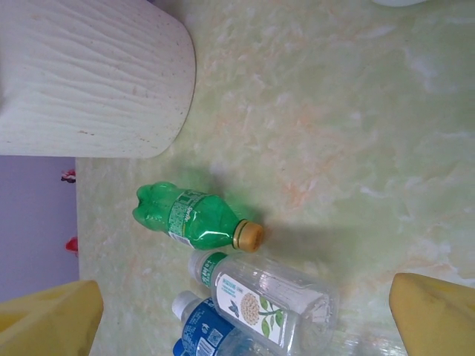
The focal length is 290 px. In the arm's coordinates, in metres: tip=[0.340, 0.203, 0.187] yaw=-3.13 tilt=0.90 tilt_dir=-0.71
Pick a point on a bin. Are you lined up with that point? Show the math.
Bin: pixel (89, 74)
Spot straight below the gripper: (401, 241)
Gap right in the picture ≈ -0.227 m
Gap up in the picture ≈ 0.164 m
Picture right, in the arm's axes = (cos(yaw), sin(yaw)) = (cos(-3.13), sin(-3.13)) = (-1.000, -0.012)
Picture up, in the arm's axes = (-sin(yaw), cos(yaw)) = (0.012, -1.000)
Move = gap right × picture right + gap up × picture up = -0.227 × (-1.000, -0.012) + 0.164 × (0.012, -1.000) = (0.229, -0.161) m
Target = tip + move = (0.340, 0.203) + (0.229, -0.161) = (0.569, 0.042) m
Length of the move = √(0.229² + (-0.161)²) = 0.280 m
Lined up (within 0.02 m)? 0.280 ≥ 0.02, so no
